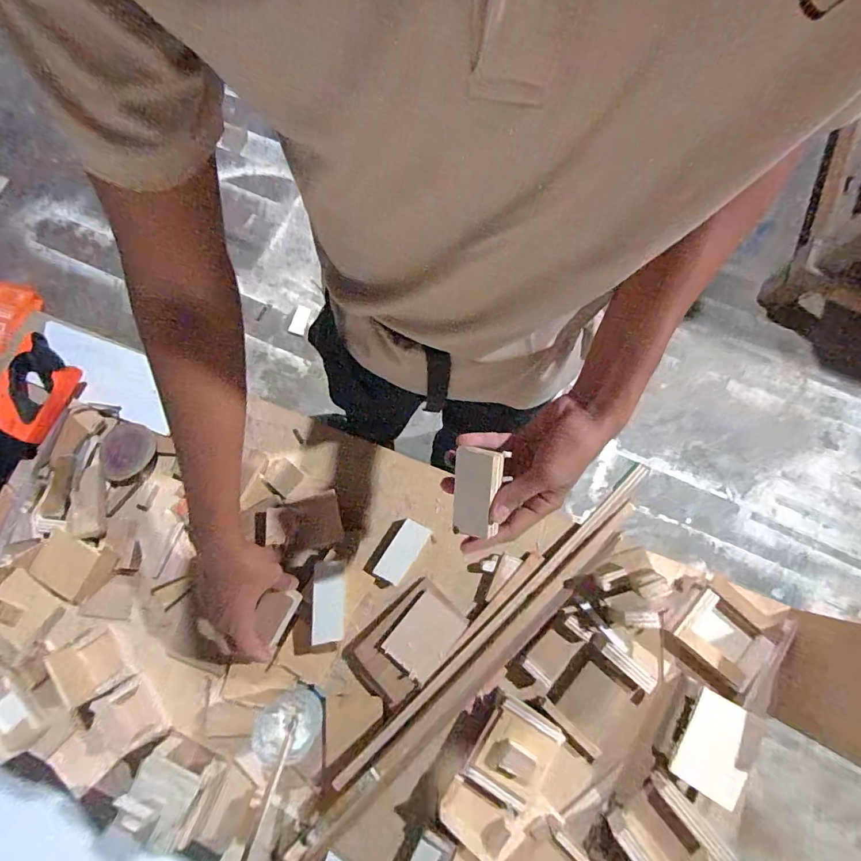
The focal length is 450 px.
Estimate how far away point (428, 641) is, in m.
0.551
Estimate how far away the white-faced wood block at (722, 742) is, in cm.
48.1
